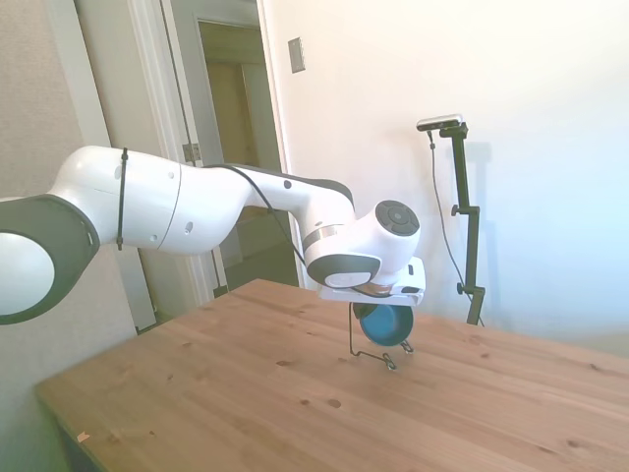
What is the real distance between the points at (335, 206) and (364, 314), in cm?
29.9
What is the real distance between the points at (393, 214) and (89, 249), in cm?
38.2
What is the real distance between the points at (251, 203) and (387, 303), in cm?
34.0
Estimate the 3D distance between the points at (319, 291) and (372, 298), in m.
0.10
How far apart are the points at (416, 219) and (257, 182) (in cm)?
23.6
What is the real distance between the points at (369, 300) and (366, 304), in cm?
4.4
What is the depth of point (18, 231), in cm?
31.3
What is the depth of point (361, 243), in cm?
55.5
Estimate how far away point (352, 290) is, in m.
0.72
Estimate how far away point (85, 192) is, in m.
0.38
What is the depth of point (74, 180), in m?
0.38
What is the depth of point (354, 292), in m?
0.72
